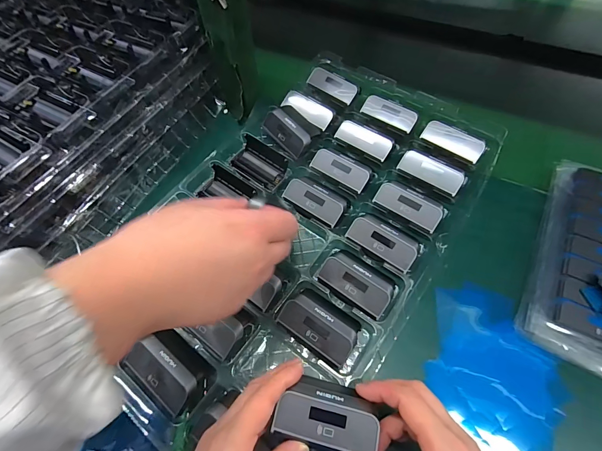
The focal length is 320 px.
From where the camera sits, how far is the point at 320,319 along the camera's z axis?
0.304m

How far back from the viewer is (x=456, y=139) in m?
0.406

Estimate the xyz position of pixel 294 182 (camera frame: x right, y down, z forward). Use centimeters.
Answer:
(-0.8, -5.3, 38.3)

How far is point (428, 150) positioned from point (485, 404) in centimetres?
28.6

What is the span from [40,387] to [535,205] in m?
0.469

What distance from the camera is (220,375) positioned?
0.981 feet

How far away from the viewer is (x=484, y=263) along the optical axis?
351mm

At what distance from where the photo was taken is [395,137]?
43.4 centimetres

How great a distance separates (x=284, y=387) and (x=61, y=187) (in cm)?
29.6

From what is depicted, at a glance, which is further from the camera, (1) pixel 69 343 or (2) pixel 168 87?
(2) pixel 168 87

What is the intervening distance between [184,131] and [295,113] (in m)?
0.157

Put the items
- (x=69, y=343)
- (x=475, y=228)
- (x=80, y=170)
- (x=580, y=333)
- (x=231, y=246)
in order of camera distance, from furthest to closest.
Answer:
(x=475, y=228), (x=80, y=170), (x=580, y=333), (x=231, y=246), (x=69, y=343)

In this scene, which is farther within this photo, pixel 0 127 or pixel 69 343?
pixel 0 127

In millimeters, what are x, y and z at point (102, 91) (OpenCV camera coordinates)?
(-204, -138, 324)

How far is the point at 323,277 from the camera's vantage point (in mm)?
331

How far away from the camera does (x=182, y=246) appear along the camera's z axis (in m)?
0.182

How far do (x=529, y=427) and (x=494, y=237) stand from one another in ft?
0.596

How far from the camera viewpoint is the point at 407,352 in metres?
0.314

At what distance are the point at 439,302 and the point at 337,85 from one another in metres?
0.323

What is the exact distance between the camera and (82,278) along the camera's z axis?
0.148 metres

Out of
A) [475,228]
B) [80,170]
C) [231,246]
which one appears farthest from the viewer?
[475,228]

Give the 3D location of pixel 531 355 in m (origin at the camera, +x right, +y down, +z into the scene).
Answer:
(0.211, 0.119, 0.300)

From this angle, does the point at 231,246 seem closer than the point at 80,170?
Yes
